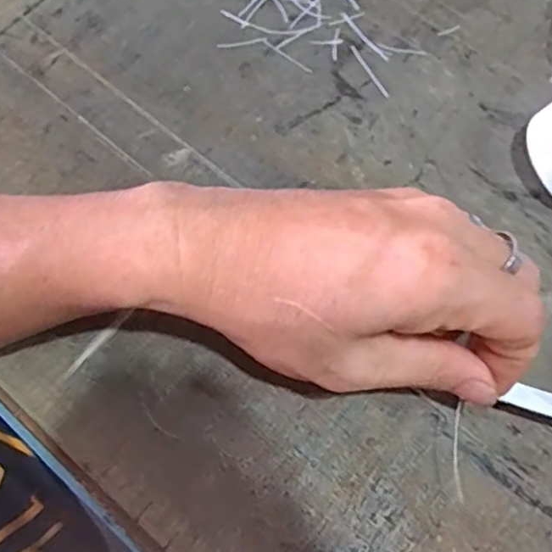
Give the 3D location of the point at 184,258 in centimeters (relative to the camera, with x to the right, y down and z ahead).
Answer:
(-3.2, -0.6, 20.9)

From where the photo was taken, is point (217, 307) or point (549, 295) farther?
point (549, 295)

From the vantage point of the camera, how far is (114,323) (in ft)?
0.923

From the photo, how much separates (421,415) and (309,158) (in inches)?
5.37

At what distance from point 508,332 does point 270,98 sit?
18.1 centimetres

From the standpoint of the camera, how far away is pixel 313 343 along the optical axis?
21.1 centimetres

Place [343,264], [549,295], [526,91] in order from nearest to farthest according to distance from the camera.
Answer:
[343,264], [549,295], [526,91]

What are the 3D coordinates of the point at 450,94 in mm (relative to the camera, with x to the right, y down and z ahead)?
(90, -95, 339)

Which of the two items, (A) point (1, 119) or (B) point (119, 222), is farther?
(A) point (1, 119)

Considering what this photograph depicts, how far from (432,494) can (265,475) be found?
0.226 ft

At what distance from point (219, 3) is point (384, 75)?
102 millimetres

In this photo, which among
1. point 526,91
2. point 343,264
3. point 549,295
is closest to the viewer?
point 343,264

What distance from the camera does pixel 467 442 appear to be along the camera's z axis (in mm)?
270

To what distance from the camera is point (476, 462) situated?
0.874ft

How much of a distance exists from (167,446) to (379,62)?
0.231 m

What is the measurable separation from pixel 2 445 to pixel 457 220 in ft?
1.896

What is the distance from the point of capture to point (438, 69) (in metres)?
0.345

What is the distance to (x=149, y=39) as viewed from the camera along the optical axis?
343 millimetres

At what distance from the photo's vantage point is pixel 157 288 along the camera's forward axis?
21.3cm

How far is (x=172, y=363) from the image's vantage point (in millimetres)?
275

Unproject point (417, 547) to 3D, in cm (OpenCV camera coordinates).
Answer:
(5.6, 11.0, 25.3)

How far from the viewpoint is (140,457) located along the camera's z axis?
26.0 centimetres

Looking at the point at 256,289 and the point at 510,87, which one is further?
the point at 510,87
